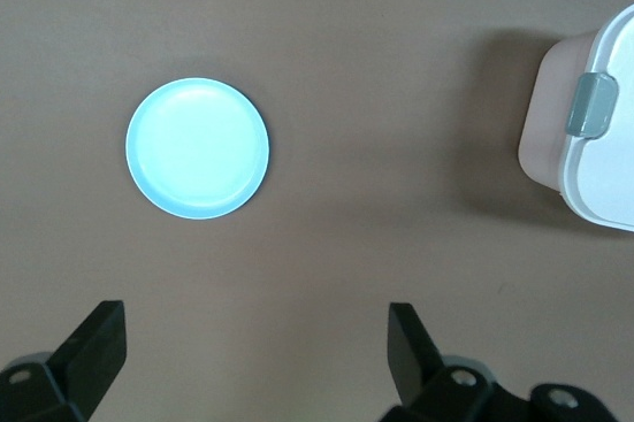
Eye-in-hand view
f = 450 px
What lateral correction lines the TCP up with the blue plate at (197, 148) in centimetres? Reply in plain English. The lateral shift required before the jaws line up with the blue plate is 10.6 centimetres left.
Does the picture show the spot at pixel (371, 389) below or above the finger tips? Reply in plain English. The spot at pixel (371, 389) appears below the finger tips in the picture.
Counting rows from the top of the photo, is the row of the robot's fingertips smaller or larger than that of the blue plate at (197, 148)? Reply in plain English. The row number is larger for the robot's fingertips.
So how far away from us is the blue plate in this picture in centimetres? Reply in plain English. The blue plate is at a depth of 59.5 centimetres.
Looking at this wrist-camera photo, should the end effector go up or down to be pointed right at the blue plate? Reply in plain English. Judging by the wrist camera, the tool tip reaches alignment with the blue plate by moving up.
